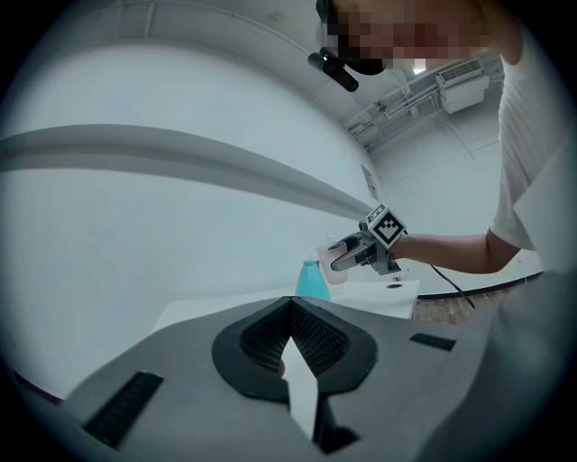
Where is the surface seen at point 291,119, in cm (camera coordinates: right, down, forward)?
(2.4, -99.6, 100.7)

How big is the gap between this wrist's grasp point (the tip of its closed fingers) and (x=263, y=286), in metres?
0.664

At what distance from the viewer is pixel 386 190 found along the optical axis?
2263 mm

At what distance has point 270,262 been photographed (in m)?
0.767

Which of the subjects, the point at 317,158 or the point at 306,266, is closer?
the point at 306,266

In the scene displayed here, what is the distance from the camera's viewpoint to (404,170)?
2013 mm

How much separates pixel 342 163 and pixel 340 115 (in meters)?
1.293

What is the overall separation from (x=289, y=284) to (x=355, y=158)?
195.7 cm

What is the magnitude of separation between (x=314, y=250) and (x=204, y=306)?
787 mm

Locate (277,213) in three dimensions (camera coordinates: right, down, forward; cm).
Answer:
(-7.6, -12.0, 87.9)

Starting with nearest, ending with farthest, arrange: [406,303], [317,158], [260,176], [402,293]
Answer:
1. [406,303]
2. [402,293]
3. [260,176]
4. [317,158]

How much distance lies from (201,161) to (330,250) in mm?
803

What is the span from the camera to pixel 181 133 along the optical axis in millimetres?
459

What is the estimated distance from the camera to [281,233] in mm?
864

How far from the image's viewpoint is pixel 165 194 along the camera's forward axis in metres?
0.510

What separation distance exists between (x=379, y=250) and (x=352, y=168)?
5.429 feet

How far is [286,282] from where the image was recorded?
0.797m

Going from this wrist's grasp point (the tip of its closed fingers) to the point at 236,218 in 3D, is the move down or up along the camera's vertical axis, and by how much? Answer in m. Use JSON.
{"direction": "up", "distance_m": 0.124}

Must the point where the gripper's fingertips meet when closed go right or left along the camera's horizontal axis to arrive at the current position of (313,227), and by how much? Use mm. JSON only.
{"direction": "right", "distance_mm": 182}

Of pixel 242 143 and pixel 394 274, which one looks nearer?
pixel 242 143

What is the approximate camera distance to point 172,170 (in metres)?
0.545

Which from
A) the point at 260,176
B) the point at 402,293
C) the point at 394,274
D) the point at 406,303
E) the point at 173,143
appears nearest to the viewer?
the point at 406,303

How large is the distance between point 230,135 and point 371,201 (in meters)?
1.784

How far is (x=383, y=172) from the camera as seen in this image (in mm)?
2322

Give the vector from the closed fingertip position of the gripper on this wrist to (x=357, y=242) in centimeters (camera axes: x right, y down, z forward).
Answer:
(16.8, -2.6, 21.9)

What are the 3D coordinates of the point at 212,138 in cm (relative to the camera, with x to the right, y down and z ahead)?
(-37.9, -46.2, 54.4)

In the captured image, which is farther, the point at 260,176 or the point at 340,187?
the point at 340,187
